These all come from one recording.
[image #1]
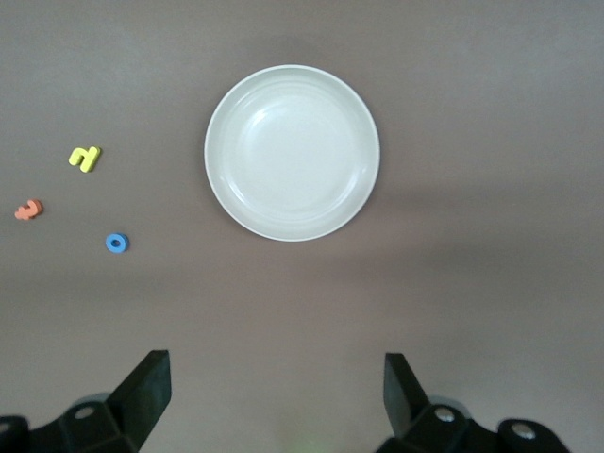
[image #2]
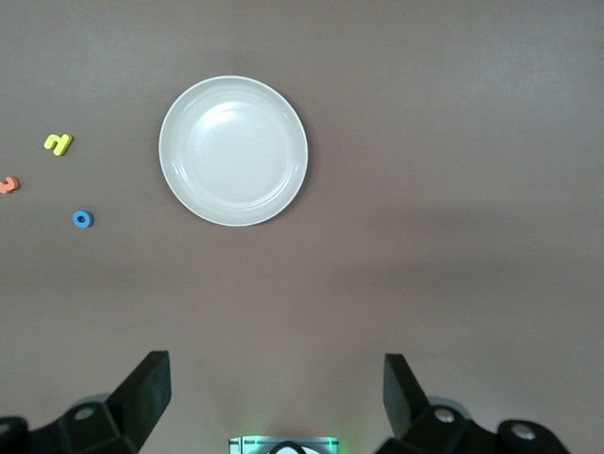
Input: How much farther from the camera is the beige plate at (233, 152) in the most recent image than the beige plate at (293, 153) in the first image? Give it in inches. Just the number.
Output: 2.9
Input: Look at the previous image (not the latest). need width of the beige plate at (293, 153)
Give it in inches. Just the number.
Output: 7.9
